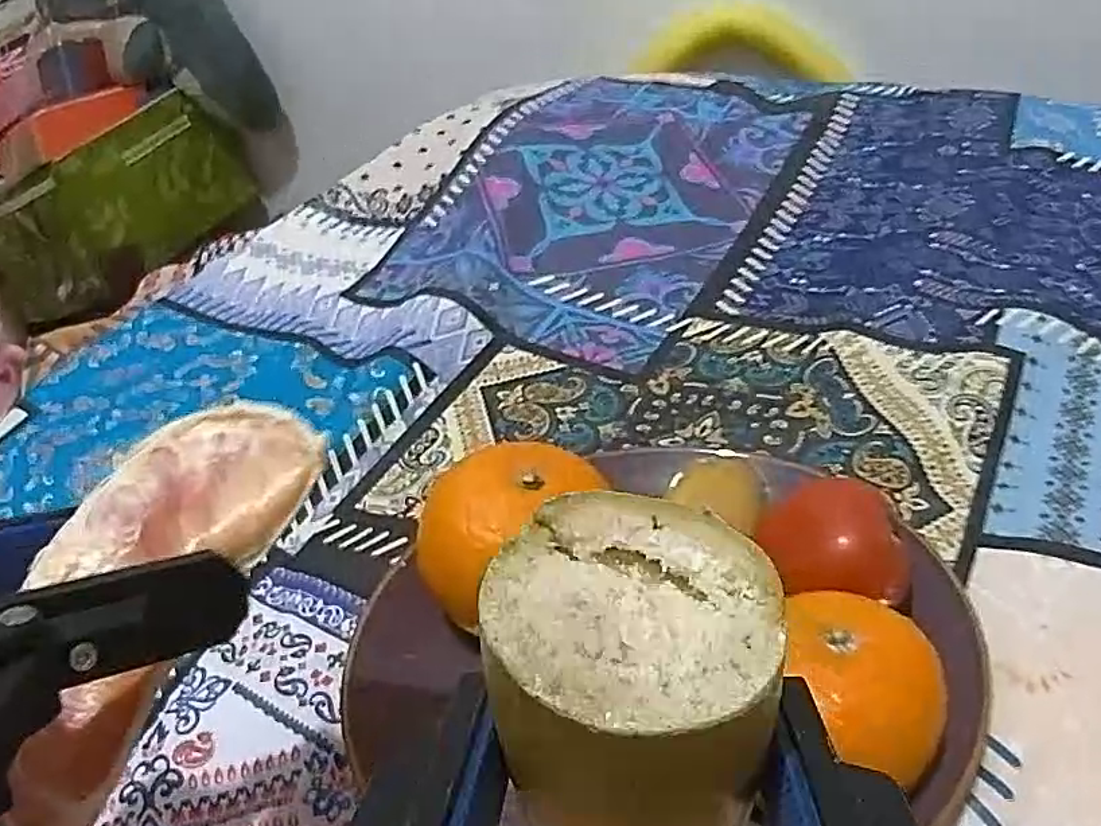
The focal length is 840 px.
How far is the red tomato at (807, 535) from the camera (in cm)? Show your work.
Physical size ≈ 4.5 cm
Opposite edges: (756, 530), (903, 545)
Apparent size = sqrt((903 - 756)^2 + (545 - 530)^2) = 148 px
Depth = focal length * physical size / apparent size = 840 * 4.5 / 148 = 25.5 cm
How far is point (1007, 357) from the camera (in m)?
0.337
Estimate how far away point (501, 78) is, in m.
1.295
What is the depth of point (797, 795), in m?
0.090
